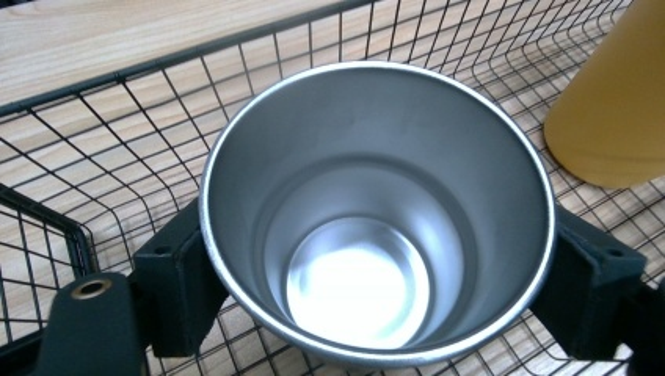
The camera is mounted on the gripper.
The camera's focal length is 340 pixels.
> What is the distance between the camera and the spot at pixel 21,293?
0.146 m
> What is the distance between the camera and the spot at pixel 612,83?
0.137 m
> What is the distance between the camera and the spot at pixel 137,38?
0.210 m
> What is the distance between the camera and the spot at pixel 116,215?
0.161 m
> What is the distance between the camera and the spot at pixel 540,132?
0.190 m
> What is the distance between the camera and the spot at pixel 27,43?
0.206 m
